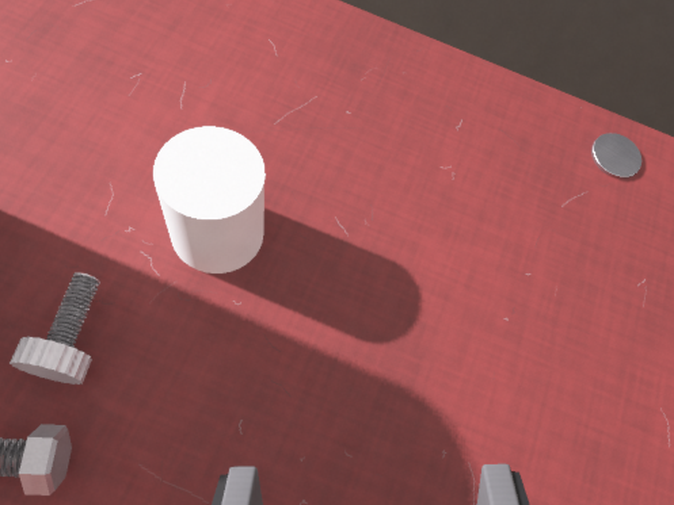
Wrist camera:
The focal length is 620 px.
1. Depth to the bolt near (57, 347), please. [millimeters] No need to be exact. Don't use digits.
one hundred sixty-nine millimetres
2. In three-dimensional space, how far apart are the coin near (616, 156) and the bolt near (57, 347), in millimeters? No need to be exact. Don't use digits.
two hundred nine millimetres
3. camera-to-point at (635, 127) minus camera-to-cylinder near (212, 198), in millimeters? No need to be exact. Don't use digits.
eighty millimetres
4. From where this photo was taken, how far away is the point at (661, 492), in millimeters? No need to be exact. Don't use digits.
one hundred eighty-nine millimetres
